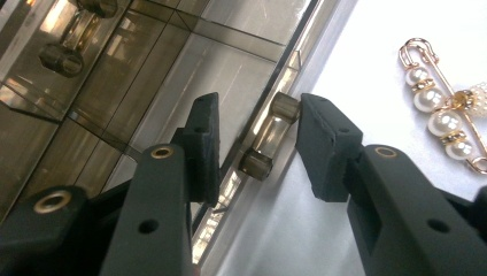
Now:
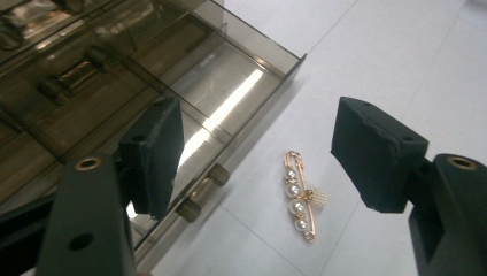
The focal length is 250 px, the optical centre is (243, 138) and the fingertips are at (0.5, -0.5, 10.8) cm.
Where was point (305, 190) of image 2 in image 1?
[453, 94]
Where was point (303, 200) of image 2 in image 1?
[454, 110]
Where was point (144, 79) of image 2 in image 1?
[158, 17]
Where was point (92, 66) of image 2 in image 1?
[90, 12]
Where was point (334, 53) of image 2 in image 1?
out of view
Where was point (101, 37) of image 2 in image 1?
out of view
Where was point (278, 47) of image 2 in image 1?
out of view
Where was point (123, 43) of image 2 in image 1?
out of view
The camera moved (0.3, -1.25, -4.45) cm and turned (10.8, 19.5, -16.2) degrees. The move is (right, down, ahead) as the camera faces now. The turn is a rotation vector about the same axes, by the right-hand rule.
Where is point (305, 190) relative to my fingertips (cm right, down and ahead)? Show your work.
Match in image 1: (453, 94)
Lens distortion: small
Corrected for the turn = (453, 94) rotated by (-10.8, -19.5, 16.2) degrees = (335, 184)
Disparity in x = 335 - 305 = 30 px
Pixels from centre = 335 - 243 = 92 px
Depth = (focal length · move right - pixels from centre · move ahead) / disparity = (250 · 0.3 - 92 · (-4.45)) / 30 = (75 - (-409.4)) / 30 = 484.4 / 30 = 16.1 cm
Right of the camera = (x - centre x) · depth / focal length = (305 - 243) · 16.1 / 250 = 4.0 cm
Down from the camera = (y - centre y) · depth / focal length = (190 - 138) · 16.1 / 250 = 3.3 cm
From the fingertips = (right, down, depth) - fingertips = (4.0, 3.3, 16.1) - (0.5, -0.5, 10.8) = (3.5, 3.8, 5.3) cm
Between the fingers? no
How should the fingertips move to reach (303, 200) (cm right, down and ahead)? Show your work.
Match in image 1: (454, 110)
Lens distortion: small
Corrected for the turn = (454, 110) rotated by (-10.8, -19.5, 16.2) degrees = (333, 197)
Disparity in x = 333 - 303 = 30 px
Pixels from centre = 333 - 243 = 90 px
Depth = (focal length · move right - pixels from centre · move ahead) / disparity = (250 · 0.3 - 90 · (-4.45)) / 30 = (75 - (-400.5)) / 30 = 475.5 / 30 = 15.8 cm
Right of the camera = (x - centre x) · depth / focal length = (303 - 243) · 15.8 / 250 = 3.8 cm
Down from the camera = (y - centre y) · depth / focal length = (200 - 138) · 15.8 / 250 = 3.9 cm
From the fingertips = (right, down, depth) - fingertips = (3.8, 3.9, 15.8) - (0.5, -0.5, 10.8) = (3.3, 4.4, 5.0) cm
Between the fingers? no
